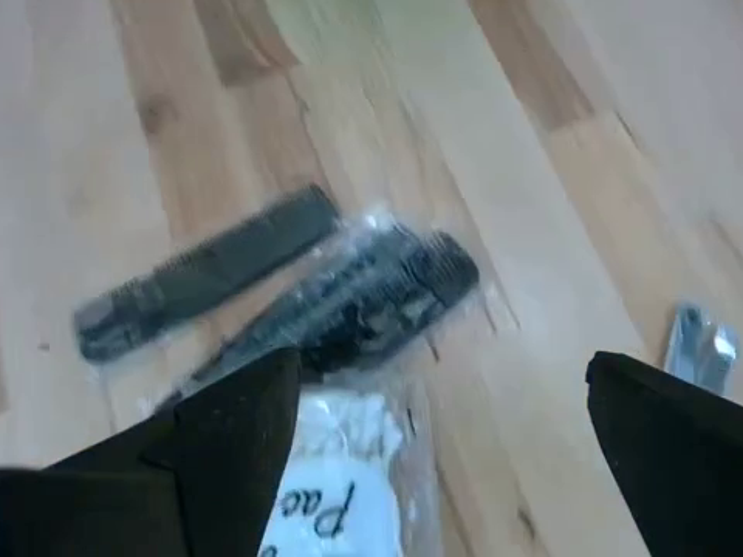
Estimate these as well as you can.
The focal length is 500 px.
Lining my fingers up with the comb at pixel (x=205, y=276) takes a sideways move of 9.7 cm to the left.
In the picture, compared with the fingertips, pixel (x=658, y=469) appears lower.
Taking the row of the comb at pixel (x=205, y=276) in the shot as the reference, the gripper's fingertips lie below it.
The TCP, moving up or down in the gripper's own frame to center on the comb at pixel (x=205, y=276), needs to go 2.1 cm down.
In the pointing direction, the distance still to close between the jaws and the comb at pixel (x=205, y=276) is 11.4 cm.
